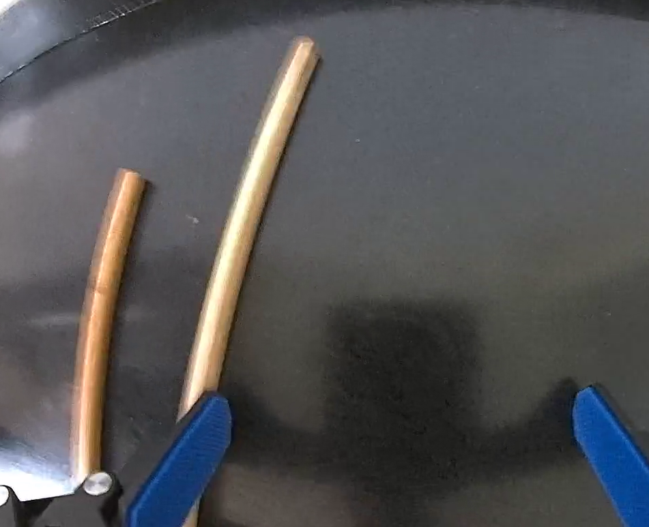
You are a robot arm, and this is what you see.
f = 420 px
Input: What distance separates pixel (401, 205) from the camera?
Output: 13.1 centimeters
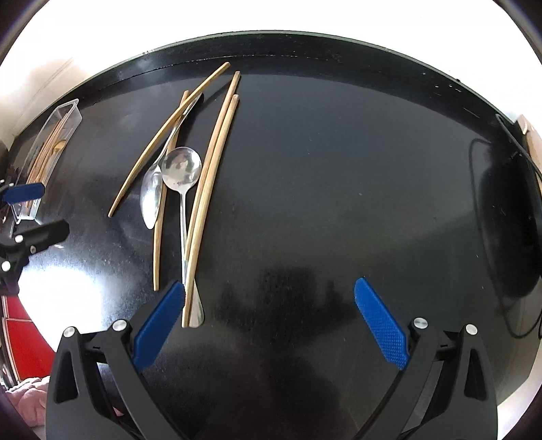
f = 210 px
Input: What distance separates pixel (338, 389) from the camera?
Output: 11.6 centimeters
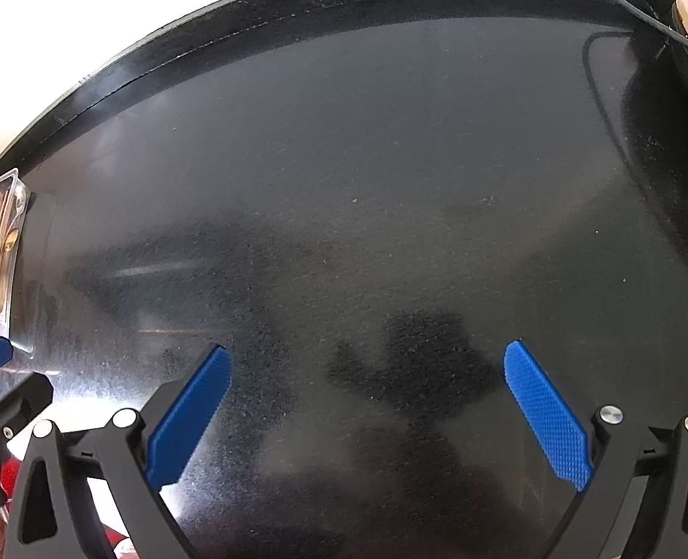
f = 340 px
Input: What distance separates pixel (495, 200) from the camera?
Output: 19.8 centimeters
